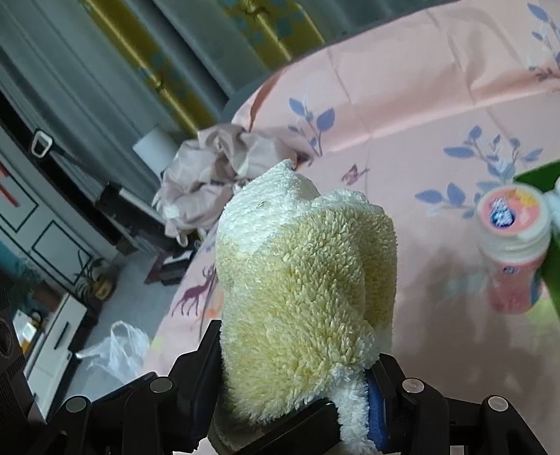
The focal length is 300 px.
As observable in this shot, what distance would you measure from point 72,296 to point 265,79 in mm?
1951

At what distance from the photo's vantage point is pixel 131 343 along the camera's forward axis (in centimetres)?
82.4

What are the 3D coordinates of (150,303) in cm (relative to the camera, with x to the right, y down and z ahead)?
(-72.9, 41.7, 153.8)

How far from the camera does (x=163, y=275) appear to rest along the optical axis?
153.1 cm

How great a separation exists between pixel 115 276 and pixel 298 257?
250.9 centimetres

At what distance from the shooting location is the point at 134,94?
1.17 m

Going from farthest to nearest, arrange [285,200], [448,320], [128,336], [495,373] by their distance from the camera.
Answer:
[128,336]
[448,320]
[495,373]
[285,200]

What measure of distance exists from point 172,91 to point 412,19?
977mm

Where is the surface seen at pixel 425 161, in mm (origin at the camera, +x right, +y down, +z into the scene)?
(227, -107, 426)

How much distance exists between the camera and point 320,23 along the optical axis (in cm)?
85.8

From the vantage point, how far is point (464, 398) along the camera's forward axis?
7.09 inches

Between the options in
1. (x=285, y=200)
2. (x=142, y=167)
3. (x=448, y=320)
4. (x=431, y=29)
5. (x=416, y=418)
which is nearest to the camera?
(x=416, y=418)

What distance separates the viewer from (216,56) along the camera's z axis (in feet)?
3.15

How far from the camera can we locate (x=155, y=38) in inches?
35.63

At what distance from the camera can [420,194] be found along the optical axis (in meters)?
0.38

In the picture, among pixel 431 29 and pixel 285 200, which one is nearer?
pixel 285 200

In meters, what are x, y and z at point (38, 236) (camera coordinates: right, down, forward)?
(-1.841, 0.023, 1.749)

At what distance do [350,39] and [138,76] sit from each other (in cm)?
98.3

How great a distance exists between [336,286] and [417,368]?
0.20 meters

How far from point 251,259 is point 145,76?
1329 mm

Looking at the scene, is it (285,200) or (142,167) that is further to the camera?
(142,167)

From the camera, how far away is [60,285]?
1.77m

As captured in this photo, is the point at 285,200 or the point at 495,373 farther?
the point at 495,373
